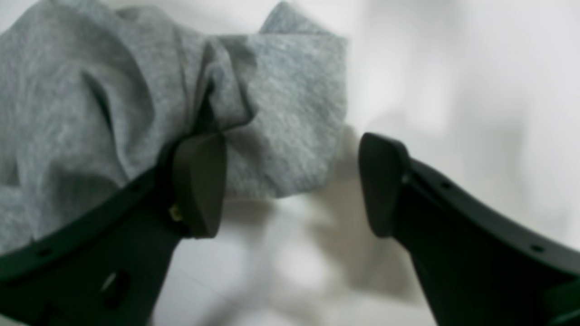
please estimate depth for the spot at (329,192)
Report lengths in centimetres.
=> 12.1 centimetres.
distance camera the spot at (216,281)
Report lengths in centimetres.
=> 13.1 centimetres.
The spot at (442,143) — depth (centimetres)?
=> 10.9 centimetres.
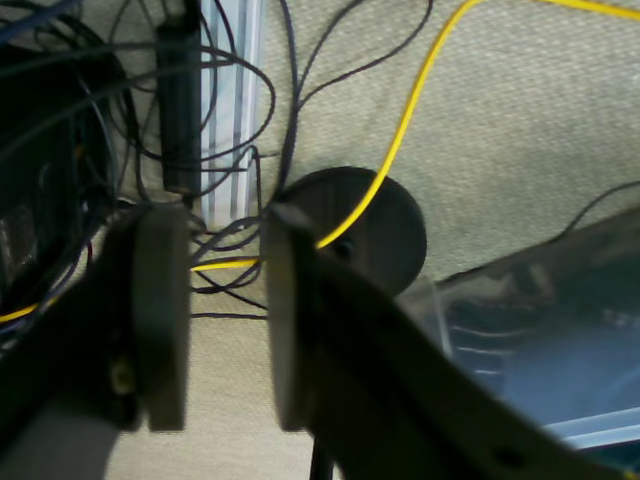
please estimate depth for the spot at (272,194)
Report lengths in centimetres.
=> 71.3 centimetres.
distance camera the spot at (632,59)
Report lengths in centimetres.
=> 61.1 centimetres.
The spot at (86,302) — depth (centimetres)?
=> 8.5 centimetres.
